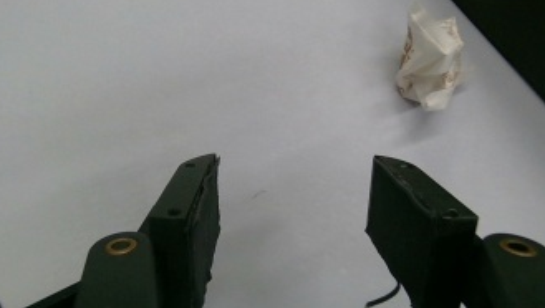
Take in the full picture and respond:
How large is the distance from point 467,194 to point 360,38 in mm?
90

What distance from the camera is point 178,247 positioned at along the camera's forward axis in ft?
0.229

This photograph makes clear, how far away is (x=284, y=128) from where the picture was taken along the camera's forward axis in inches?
6.25

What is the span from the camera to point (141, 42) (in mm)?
171

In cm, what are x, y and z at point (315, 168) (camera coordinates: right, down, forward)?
(1.8, 0.6, 15.2)

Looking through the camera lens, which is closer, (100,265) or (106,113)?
(100,265)

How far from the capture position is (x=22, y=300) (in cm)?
12.1

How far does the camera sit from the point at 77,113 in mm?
152

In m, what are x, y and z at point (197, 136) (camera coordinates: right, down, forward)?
(-0.032, -0.007, 0.153)

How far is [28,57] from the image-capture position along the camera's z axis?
6.35 inches

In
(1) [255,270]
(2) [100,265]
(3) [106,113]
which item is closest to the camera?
(2) [100,265]

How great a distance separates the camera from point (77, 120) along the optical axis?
151 mm

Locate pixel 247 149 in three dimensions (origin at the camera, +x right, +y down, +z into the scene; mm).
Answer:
(-11, -2, 153)

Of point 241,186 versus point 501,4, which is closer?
point 241,186

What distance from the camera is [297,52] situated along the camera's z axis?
17.7cm

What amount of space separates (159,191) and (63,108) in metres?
0.058

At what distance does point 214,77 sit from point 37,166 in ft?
0.272

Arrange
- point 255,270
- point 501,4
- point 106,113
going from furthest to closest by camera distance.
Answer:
point 501,4
point 106,113
point 255,270

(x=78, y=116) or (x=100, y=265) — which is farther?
(x=78, y=116)

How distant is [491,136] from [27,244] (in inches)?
7.86

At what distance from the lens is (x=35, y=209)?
0.134m

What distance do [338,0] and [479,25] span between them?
0.075 metres

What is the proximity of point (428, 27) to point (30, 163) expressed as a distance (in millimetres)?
170
